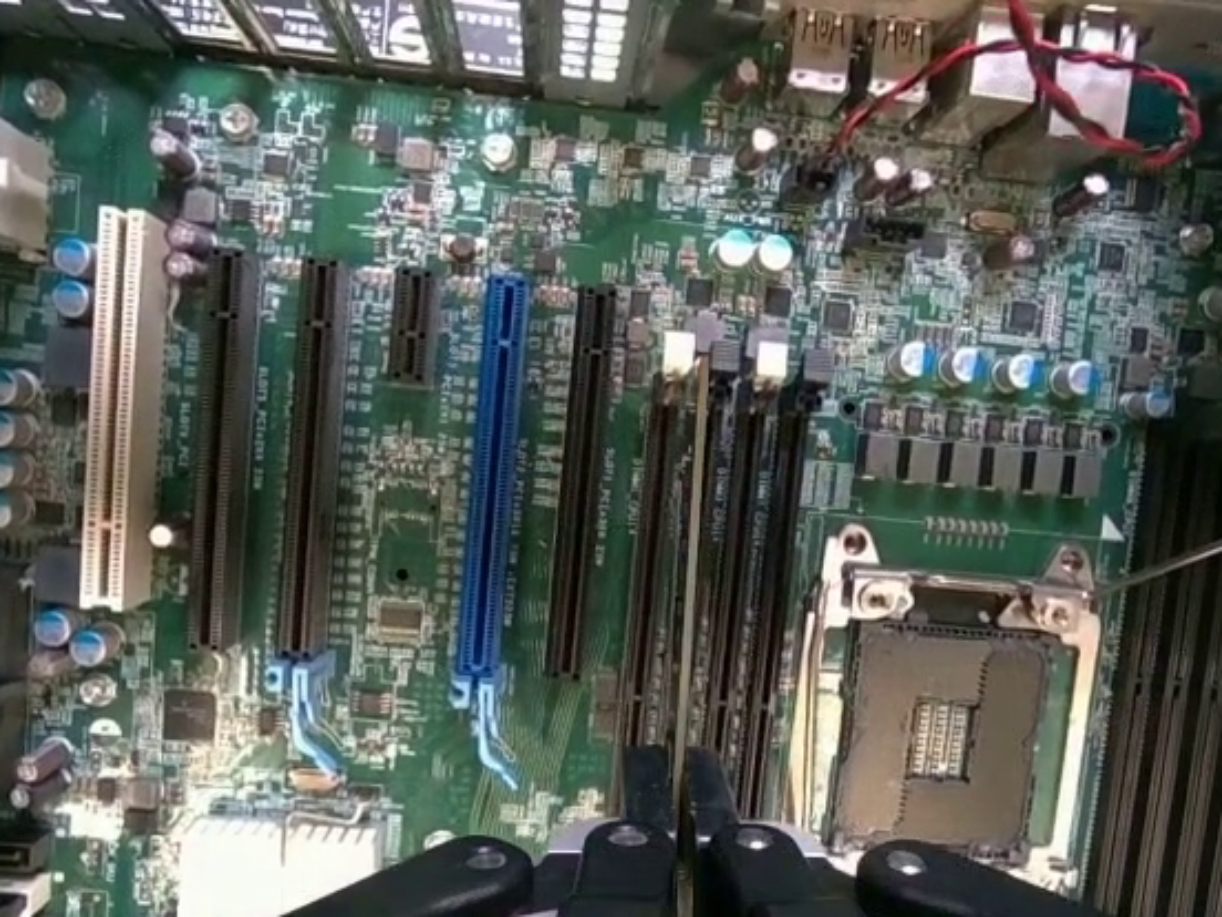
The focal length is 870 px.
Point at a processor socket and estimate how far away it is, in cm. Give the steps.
Position in the image: (959, 696)
Endpoints: (846, 728), (1035, 750)
Size in pixels = √((1035 − 846)² + (750 − 728)²) = 190 px
Actual size ≈ 5.0 cm
Depth = focal length × actual size ÷ size in pixels = 870 × 5.0 ÷ 190 = 22.9 cm
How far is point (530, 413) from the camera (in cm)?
20.4
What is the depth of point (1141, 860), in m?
0.22
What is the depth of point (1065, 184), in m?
0.21
